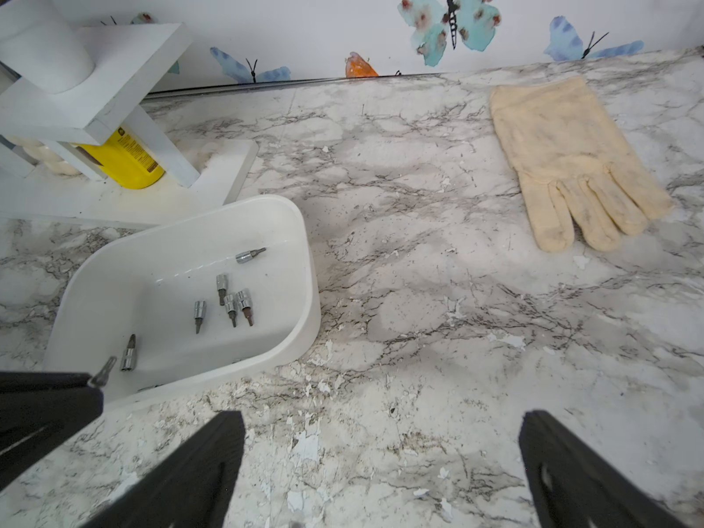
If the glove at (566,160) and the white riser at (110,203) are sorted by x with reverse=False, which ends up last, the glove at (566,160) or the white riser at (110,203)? the glove
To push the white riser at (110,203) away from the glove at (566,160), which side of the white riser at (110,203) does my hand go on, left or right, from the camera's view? right
